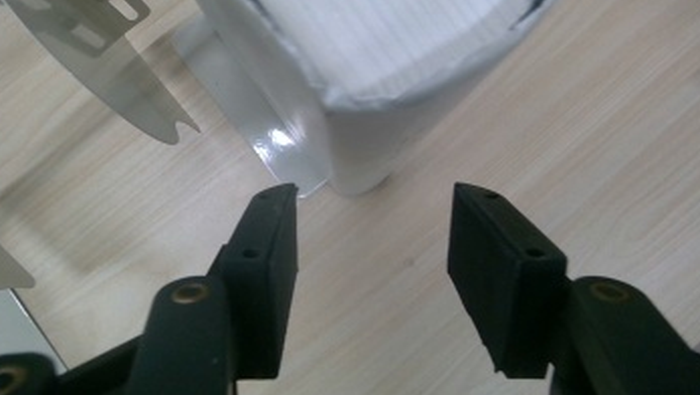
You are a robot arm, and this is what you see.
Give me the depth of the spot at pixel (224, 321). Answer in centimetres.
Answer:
It's roughly 6 cm from the lens.
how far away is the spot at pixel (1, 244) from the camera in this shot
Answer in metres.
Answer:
I'd say 0.26 m.
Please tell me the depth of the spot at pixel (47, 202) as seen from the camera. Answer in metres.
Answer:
Estimated at 0.26 m.
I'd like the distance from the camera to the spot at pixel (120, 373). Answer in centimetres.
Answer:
It's 6 cm away.
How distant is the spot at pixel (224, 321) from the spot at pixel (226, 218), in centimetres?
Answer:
approx 21 cm
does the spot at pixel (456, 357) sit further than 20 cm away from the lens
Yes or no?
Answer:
yes
